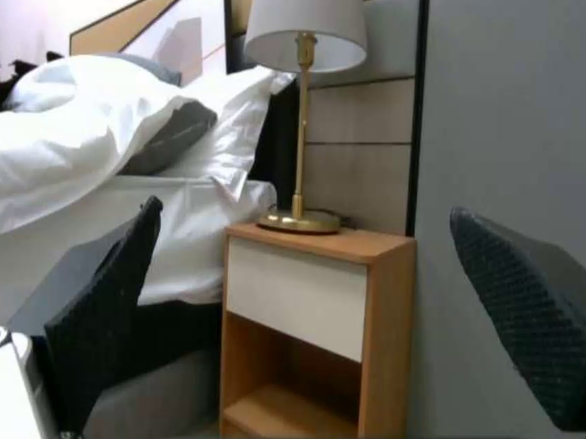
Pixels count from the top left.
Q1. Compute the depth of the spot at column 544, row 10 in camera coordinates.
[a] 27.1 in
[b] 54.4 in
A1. a

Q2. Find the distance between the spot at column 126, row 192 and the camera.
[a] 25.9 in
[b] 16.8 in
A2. a

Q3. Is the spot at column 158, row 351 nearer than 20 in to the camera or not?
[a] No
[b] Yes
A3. a

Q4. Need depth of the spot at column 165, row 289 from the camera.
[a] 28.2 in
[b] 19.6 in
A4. a

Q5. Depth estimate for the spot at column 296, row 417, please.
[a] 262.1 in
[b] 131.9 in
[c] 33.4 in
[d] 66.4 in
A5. c

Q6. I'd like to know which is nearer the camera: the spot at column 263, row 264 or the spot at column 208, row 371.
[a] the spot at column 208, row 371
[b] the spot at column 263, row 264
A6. b

